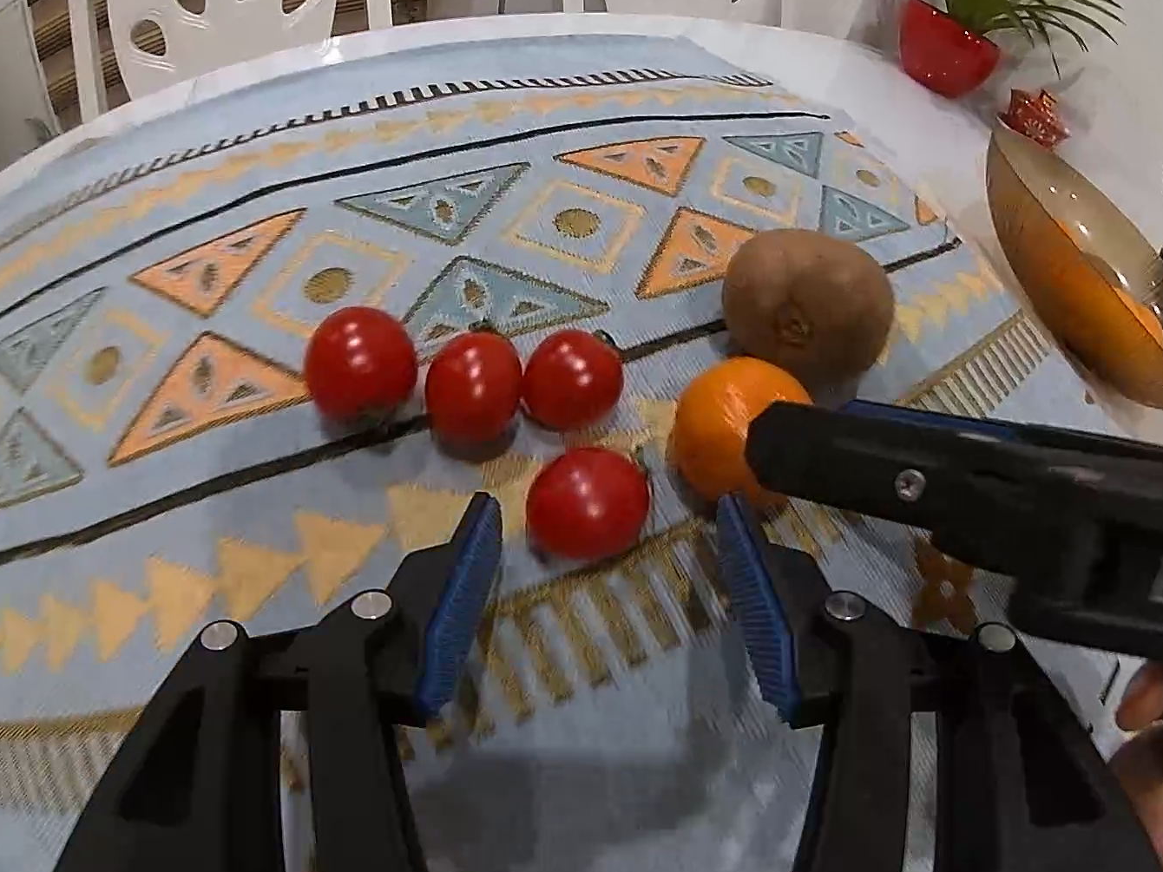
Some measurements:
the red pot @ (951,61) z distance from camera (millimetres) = 512
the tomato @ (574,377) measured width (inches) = 1.1
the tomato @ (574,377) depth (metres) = 0.147
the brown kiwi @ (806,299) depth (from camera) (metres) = 0.155
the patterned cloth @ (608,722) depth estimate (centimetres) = 11.1
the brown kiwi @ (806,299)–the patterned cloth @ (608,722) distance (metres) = 0.131
